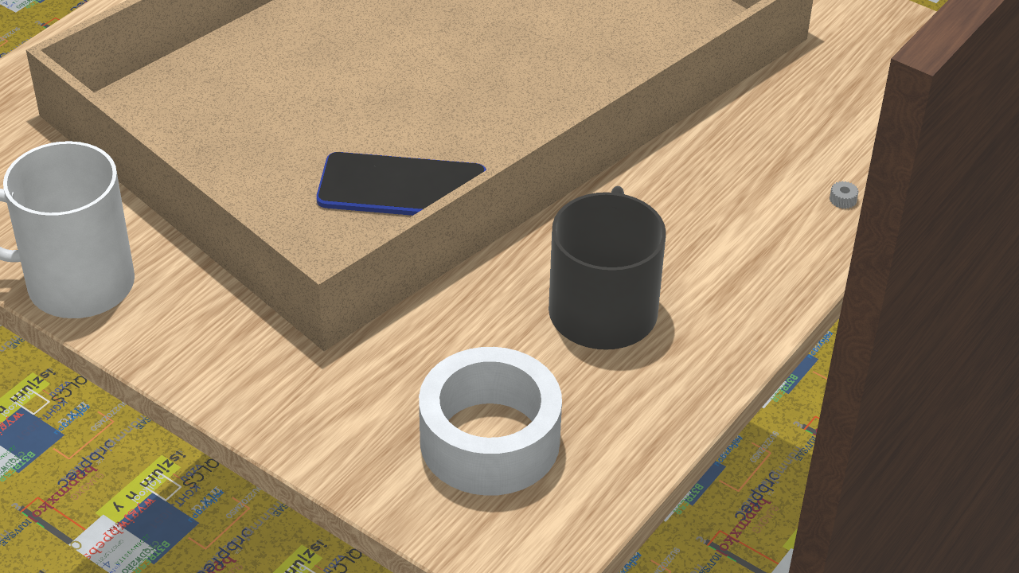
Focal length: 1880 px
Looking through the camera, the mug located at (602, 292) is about 1.5 m away.
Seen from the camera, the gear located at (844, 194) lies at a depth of 1.6 m.
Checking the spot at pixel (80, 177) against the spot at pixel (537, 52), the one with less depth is the spot at pixel (80, 177).
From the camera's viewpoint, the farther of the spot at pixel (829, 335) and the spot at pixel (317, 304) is the spot at pixel (829, 335).
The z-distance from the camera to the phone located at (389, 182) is 1.6 m.
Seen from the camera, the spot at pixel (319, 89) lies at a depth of 1.7 m.
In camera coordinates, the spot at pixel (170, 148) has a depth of 1.7 m.
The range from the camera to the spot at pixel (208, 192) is 1.5 m.
